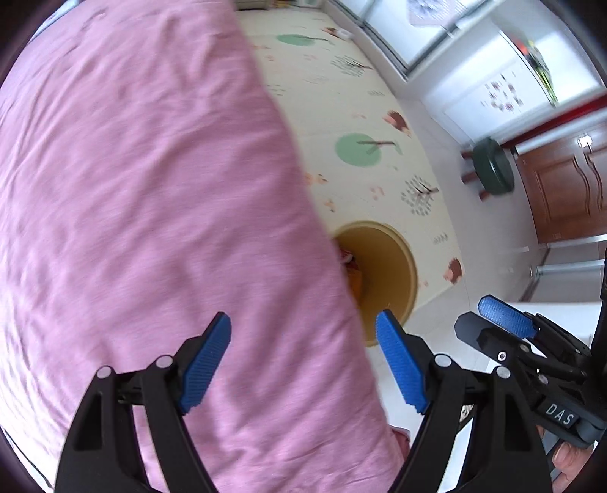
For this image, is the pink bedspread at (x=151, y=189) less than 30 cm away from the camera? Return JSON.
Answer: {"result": true}
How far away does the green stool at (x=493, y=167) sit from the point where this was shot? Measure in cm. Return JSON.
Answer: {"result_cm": 80.9}
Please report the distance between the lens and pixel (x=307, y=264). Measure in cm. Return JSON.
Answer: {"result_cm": 20.0}
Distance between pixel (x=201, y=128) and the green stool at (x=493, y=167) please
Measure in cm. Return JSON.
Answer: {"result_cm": 125.5}
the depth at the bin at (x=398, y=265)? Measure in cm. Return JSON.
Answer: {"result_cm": 55.7}
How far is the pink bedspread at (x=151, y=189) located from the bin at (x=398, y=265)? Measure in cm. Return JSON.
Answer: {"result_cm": 54.8}
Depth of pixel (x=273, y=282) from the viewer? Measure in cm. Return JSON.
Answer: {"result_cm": 18.5}
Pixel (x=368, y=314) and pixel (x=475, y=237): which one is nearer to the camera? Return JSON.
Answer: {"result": "pixel (x=368, y=314)"}
